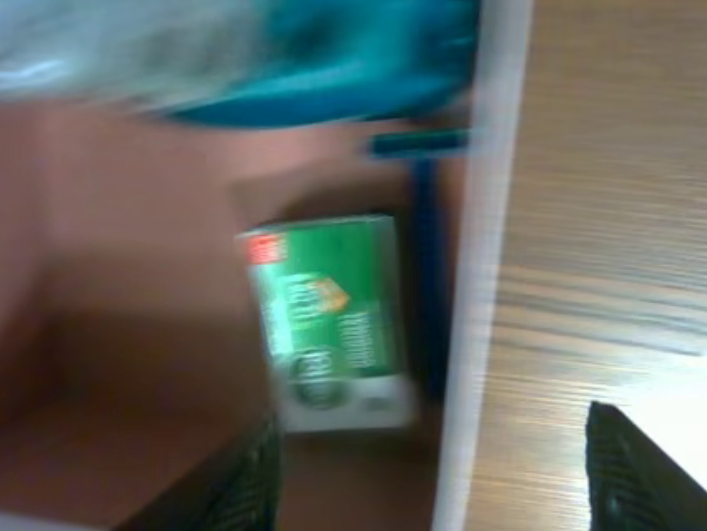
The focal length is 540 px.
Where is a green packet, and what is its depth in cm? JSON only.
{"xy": [321, 260], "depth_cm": 20.4}
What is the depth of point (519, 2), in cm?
20.1
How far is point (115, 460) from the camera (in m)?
0.220
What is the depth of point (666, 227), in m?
0.215
